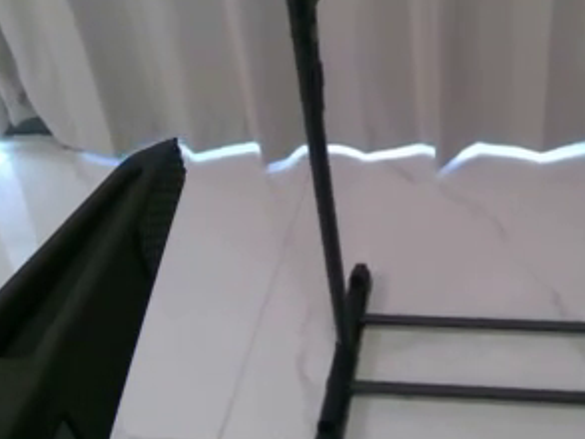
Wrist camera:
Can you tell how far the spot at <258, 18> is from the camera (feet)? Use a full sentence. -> The spot at <258, 18> appears at a camera distance of 4.6 feet.
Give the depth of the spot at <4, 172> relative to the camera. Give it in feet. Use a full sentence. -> Along the camera's viewing axis, the spot at <4, 172> is 5.5 feet out.
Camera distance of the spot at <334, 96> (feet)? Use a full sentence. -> The picture puts the spot at <334, 96> at a depth of 5.0 feet.
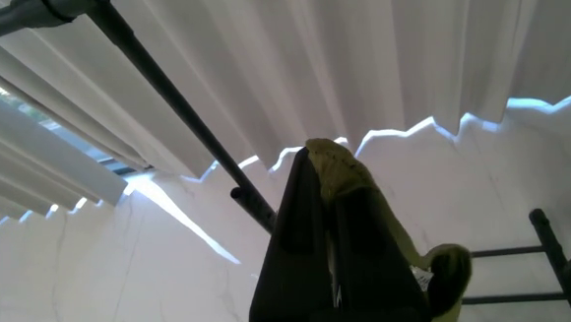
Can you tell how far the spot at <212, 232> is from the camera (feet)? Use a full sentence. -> The spot at <212, 232> appears at a camera distance of 4.8 feet.
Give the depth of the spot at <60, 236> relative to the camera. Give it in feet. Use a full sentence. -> Along the camera's viewing axis, the spot at <60, 236> is 5.8 feet out.
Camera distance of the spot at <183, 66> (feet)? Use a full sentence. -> The picture puts the spot at <183, 66> at a depth of 3.8 feet.
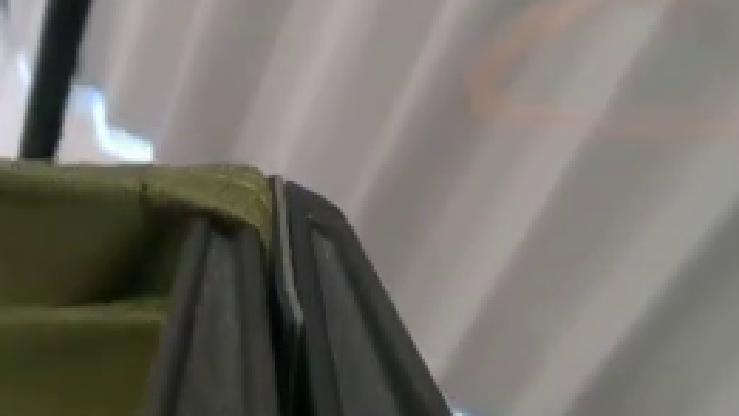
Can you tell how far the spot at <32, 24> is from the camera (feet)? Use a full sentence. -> The spot at <32, 24> appears at a camera distance of 6.1 feet.
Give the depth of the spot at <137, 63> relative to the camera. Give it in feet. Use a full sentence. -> Along the camera's viewing axis, the spot at <137, 63> is 5.8 feet out.
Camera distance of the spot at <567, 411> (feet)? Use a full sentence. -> The picture puts the spot at <567, 411> at a depth of 4.7 feet.
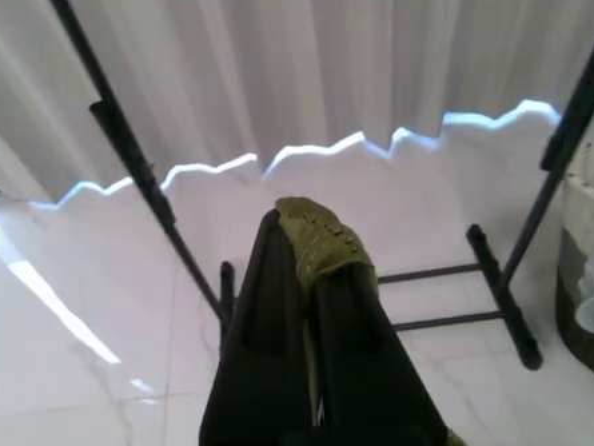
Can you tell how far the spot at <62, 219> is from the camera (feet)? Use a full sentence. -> The spot at <62, 219> appears at a camera distance of 4.9 feet.
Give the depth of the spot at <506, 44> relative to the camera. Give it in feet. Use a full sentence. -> Along the camera's viewing axis, the spot at <506, 44> is 4.4 feet out.
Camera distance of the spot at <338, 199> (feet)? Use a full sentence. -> The picture puts the spot at <338, 199> at a depth of 4.6 feet.
